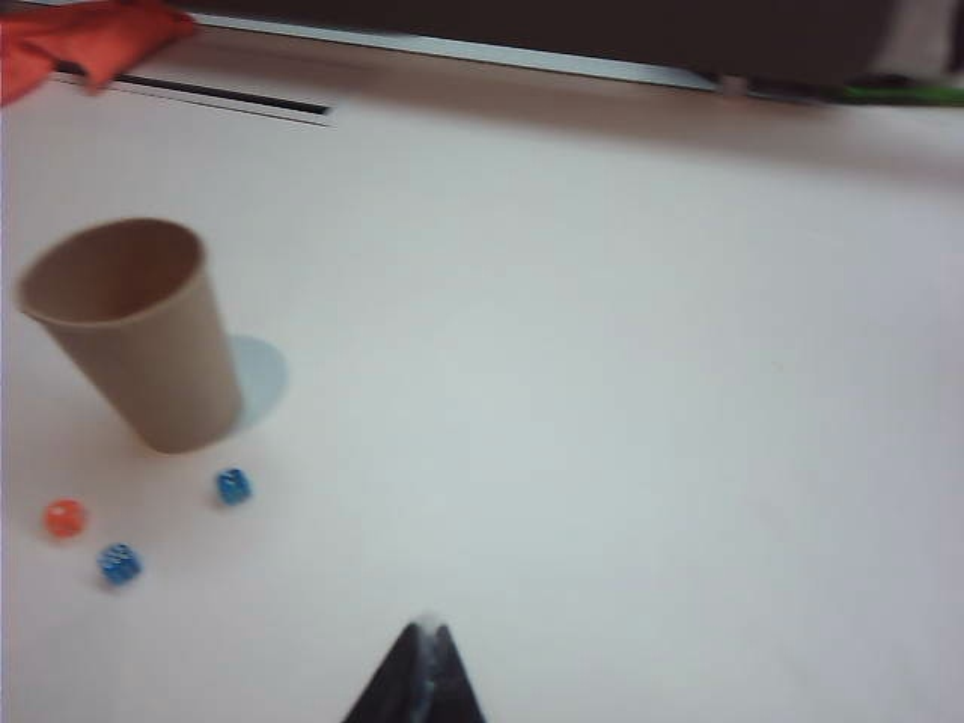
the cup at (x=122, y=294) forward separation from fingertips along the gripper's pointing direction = 0.231 metres.
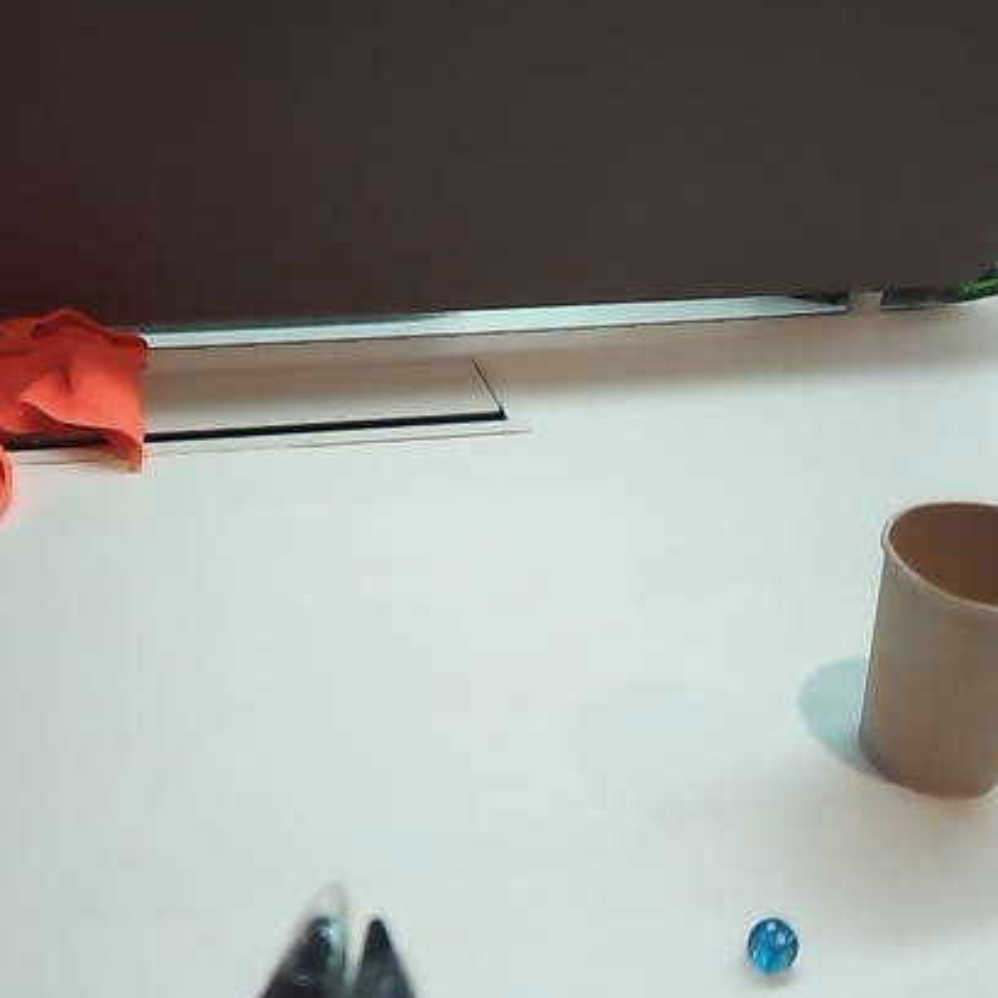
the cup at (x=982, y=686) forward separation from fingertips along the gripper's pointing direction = 0.241 metres.
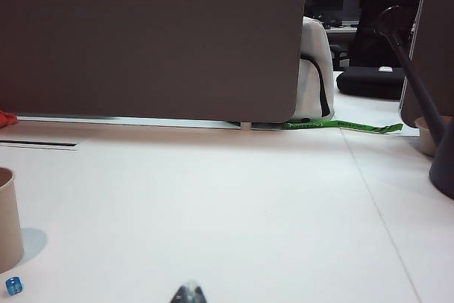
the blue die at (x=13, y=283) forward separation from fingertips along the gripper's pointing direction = 0.141 metres.
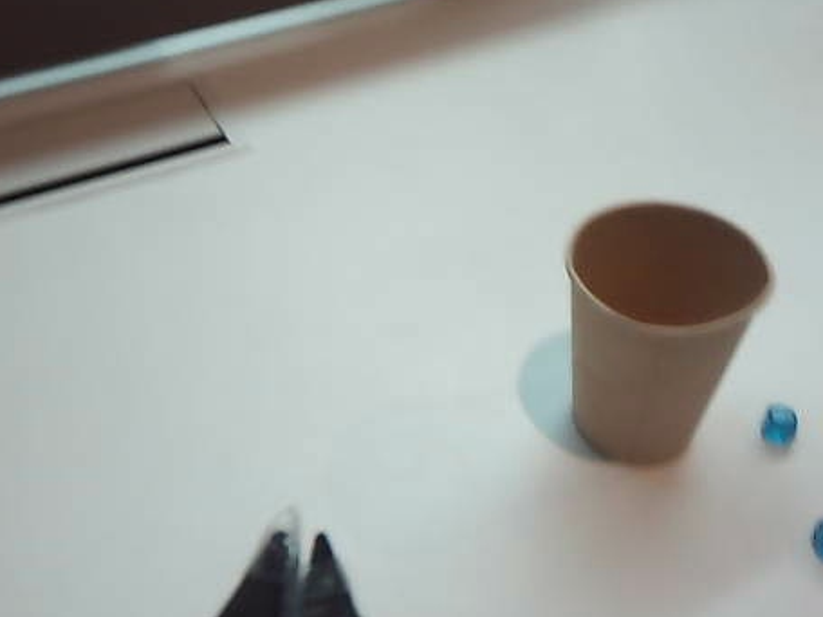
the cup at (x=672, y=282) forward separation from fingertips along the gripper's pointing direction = 0.234 metres.
